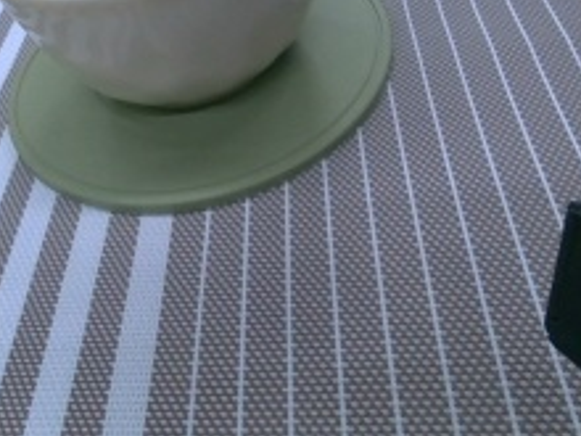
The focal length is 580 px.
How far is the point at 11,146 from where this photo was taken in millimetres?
219

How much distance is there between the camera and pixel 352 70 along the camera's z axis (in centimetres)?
21.4

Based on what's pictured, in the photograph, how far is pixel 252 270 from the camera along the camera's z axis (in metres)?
0.17

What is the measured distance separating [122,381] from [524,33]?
0.614ft

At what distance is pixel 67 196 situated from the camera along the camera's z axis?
0.20 m

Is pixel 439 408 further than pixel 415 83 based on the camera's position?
No

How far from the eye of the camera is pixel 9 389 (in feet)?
0.52

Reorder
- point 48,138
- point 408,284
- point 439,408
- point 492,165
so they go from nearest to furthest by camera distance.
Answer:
point 439,408, point 408,284, point 492,165, point 48,138

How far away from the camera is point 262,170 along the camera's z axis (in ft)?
0.62

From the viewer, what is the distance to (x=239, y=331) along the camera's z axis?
0.16 meters

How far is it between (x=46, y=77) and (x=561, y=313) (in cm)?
21.8

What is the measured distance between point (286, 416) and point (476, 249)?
0.231 feet

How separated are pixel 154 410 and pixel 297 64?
5.33 inches

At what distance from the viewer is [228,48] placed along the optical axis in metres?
0.17

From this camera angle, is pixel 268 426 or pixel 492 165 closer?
pixel 268 426

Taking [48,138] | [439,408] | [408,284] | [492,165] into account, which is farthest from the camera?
[48,138]

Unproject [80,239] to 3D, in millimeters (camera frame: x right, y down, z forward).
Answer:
(-71, 7, 187)

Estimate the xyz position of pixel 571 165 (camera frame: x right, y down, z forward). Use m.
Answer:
(0.084, -0.016, 0.183)

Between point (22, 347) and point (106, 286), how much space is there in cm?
3.0

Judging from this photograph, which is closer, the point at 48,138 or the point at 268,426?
the point at 268,426

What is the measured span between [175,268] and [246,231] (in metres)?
0.03

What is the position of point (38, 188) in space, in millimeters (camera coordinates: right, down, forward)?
(-93, -11, 203)

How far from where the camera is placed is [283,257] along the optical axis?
0.571 feet
